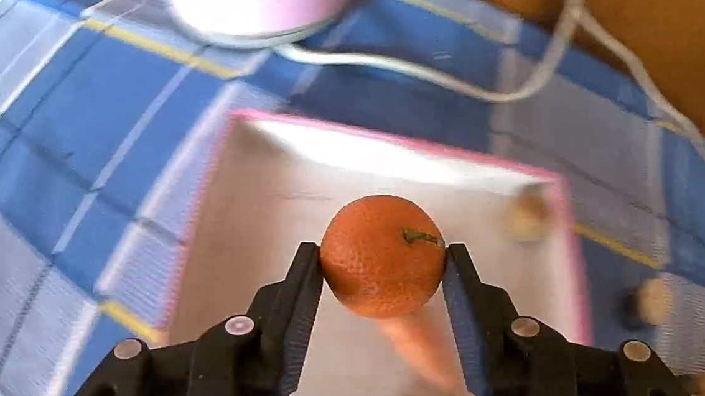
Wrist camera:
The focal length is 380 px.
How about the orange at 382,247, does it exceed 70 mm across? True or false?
False

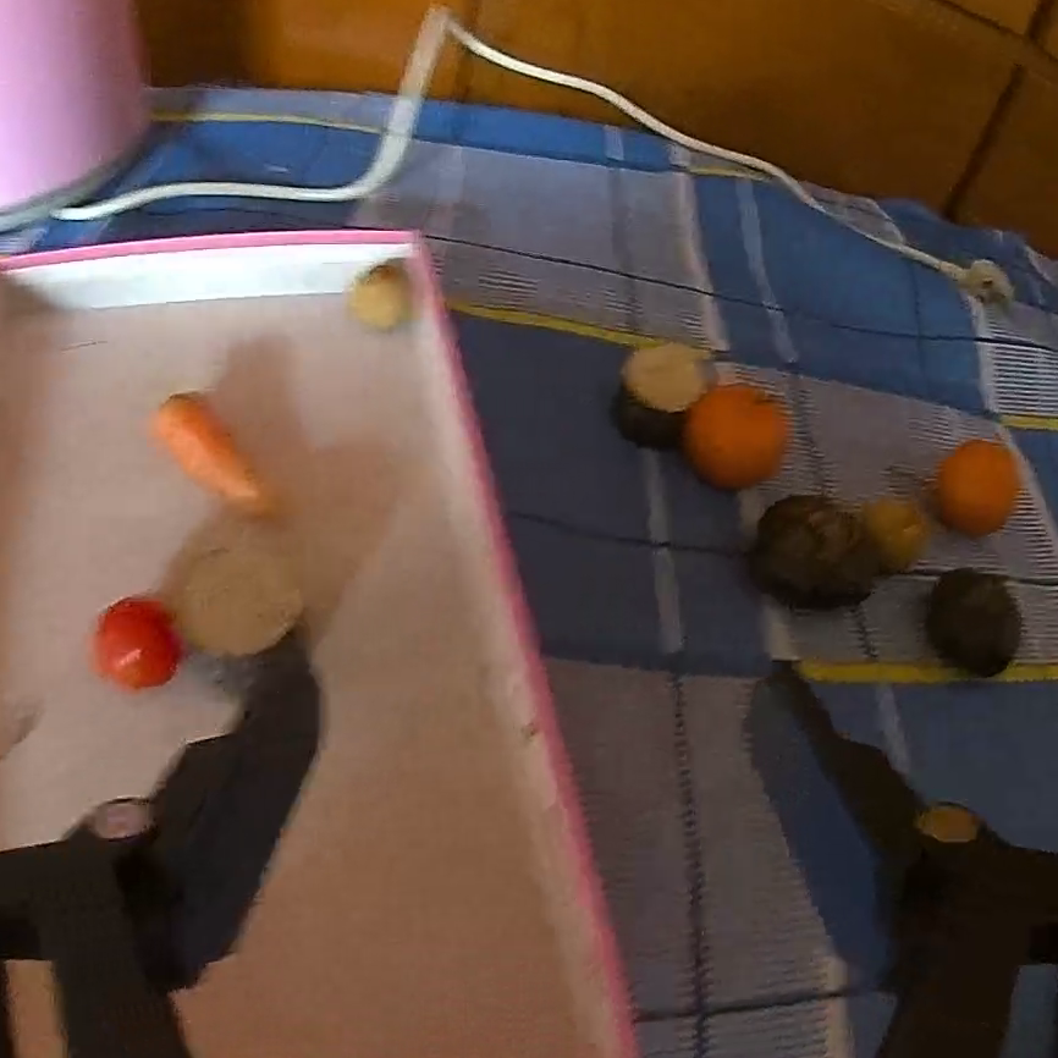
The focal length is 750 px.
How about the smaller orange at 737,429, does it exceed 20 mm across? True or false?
True

